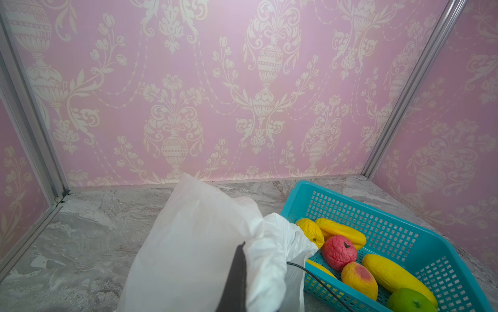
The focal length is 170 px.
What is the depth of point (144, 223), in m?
0.46
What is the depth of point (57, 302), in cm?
29.8
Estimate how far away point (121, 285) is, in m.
0.33
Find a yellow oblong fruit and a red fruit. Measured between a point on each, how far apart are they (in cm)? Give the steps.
Yellow oblong fruit: at (336, 229), depth ≈ 47.6 cm
Red fruit: at (339, 252), depth ≈ 40.8 cm
Gap across the image ≈ 3.6 cm
Depth gap = 47.6 − 40.8 = 6.8 cm
Straight-line distance = √(gap across the image² + depth gap²) = √(3.6² + 6.8²) = 7.7 cm
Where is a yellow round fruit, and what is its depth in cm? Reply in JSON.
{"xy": [312, 231], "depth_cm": 43.5}
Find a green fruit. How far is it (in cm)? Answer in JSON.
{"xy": [407, 300], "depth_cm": 32.5}
